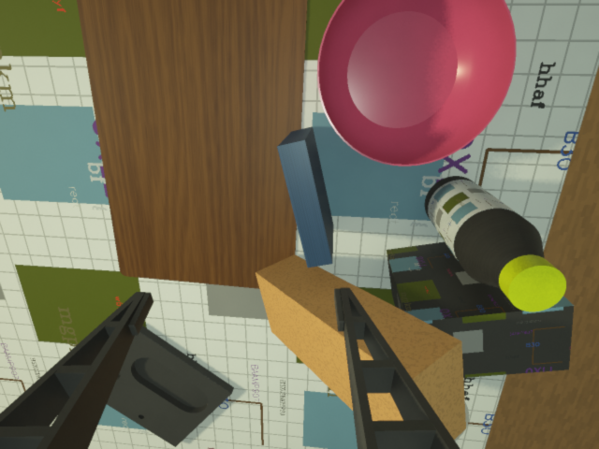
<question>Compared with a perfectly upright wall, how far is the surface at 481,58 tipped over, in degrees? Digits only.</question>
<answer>34</answer>
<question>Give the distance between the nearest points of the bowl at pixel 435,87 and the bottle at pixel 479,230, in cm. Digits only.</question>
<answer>3.5</answer>
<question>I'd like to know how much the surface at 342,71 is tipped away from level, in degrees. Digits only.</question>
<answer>42</answer>
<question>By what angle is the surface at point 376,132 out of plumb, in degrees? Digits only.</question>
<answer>46</answer>
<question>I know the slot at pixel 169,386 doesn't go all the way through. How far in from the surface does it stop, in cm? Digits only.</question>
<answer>0.9</answer>
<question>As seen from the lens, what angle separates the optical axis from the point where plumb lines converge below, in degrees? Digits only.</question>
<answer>22</answer>
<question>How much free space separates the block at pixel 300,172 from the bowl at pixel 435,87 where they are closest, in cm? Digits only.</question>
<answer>1.9</answer>
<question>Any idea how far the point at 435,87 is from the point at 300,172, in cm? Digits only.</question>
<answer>14.8</answer>
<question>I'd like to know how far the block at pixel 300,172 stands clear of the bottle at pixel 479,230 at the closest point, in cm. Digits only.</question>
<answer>9.0</answer>
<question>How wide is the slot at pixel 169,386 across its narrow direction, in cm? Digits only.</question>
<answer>4.8</answer>
